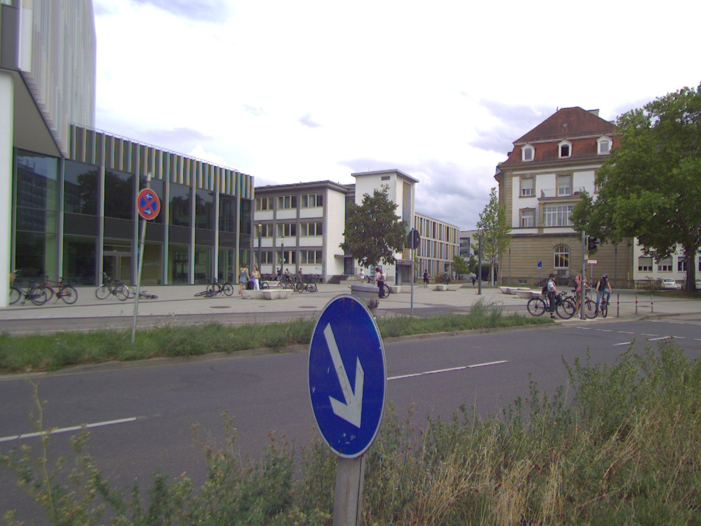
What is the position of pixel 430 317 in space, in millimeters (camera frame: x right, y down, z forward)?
(2471, 1626, 13944)

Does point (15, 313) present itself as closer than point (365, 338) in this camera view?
No

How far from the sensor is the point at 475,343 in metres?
10.1

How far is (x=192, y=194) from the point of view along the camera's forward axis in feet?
127

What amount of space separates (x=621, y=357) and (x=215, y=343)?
7.69 meters

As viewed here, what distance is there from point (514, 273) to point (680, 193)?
80.0 ft

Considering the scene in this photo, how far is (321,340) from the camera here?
1023 centimetres

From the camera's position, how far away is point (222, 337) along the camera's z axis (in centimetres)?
942

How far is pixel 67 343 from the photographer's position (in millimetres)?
8626

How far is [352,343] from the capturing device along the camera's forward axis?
10.3m

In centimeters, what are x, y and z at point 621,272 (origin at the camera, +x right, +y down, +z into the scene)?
(2993, 103, 4805)

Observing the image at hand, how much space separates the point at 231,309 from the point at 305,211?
127 ft

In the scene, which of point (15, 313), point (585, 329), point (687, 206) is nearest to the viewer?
point (585, 329)

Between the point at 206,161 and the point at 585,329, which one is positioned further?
the point at 206,161

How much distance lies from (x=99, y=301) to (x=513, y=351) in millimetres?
16173

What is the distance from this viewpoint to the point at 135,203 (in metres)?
9.54

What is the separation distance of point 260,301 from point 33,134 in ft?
55.3

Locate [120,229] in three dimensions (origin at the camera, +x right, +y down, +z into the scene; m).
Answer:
(-16.06, -2.23, 33.65)

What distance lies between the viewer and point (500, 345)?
31.5 ft

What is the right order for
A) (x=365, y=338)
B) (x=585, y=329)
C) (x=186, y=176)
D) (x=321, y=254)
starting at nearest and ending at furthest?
(x=365, y=338)
(x=585, y=329)
(x=186, y=176)
(x=321, y=254)

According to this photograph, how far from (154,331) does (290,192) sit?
49.4m

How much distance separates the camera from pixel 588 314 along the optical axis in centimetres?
1726
